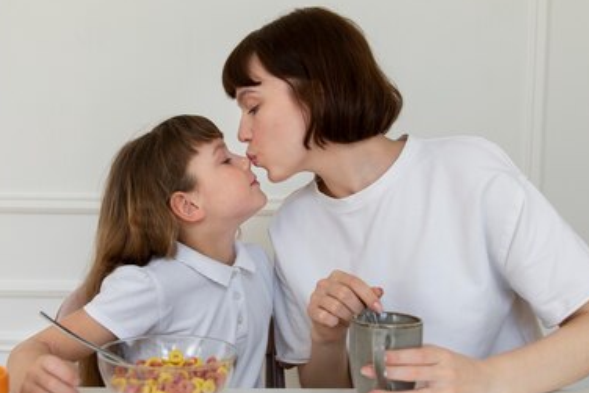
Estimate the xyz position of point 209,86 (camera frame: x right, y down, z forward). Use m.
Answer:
(-0.22, -0.28, 2.00)

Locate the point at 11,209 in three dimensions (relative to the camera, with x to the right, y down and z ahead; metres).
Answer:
(-0.73, 0.03, 1.97)

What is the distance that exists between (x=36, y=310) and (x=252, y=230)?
1.99 feet

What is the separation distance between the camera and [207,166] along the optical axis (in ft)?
4.64

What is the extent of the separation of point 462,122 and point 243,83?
868 millimetres

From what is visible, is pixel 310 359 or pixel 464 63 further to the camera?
pixel 464 63

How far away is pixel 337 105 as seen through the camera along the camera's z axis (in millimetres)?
1322

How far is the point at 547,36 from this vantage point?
2.05 metres

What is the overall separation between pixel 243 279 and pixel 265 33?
0.44 meters

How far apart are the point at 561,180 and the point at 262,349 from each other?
1.07 m

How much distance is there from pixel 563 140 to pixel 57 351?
57.6 inches

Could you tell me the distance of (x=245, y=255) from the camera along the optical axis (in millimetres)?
1455

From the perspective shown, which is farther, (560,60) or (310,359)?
(560,60)

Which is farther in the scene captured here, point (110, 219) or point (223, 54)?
point (223, 54)

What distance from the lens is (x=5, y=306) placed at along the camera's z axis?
2.01m

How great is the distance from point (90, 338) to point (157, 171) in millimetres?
347

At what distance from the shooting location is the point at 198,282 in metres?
1.37

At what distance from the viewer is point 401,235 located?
1.36 metres

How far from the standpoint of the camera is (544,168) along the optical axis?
6.87 ft

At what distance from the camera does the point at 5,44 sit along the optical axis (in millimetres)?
1952

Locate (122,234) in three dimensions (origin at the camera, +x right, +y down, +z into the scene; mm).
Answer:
(-307, 67, 1384)
